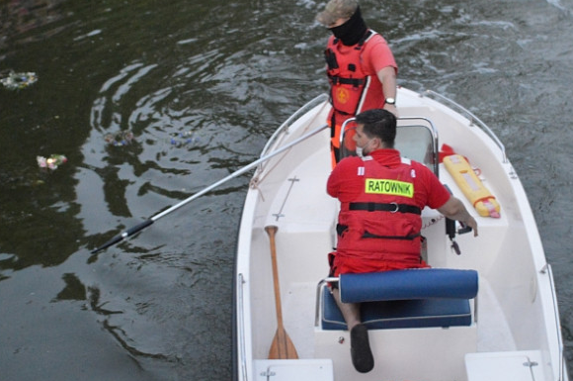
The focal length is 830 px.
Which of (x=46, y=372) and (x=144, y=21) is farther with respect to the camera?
(x=144, y=21)

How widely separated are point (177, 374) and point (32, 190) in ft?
9.81

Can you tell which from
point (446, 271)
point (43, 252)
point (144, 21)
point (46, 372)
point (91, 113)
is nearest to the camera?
point (446, 271)

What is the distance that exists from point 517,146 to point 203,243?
3196 millimetres

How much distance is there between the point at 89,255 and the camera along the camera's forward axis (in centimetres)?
689

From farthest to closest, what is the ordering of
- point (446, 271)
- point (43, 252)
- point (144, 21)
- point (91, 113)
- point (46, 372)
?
point (144, 21) → point (91, 113) → point (43, 252) → point (46, 372) → point (446, 271)

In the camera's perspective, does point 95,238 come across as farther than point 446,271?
Yes

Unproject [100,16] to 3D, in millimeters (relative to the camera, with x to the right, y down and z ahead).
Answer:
(-2520, -2363, 11432)

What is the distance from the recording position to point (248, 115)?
8.93 meters

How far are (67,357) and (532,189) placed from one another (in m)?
4.14

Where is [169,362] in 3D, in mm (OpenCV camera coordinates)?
(-793, 1170, 5698)

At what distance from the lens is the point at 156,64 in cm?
1003

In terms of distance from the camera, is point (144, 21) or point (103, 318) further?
point (144, 21)

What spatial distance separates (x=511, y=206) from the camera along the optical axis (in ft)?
19.8

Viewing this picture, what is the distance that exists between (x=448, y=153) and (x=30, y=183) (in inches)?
153

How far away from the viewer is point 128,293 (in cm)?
644

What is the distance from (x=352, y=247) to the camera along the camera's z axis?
4.74m

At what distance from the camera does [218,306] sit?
20.3ft

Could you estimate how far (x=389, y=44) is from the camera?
1008 cm

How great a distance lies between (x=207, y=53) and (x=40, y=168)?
2.94 m

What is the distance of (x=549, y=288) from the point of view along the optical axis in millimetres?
4784

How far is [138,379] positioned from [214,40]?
5896mm

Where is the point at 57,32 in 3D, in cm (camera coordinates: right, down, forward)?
(-299, -207, 1106)
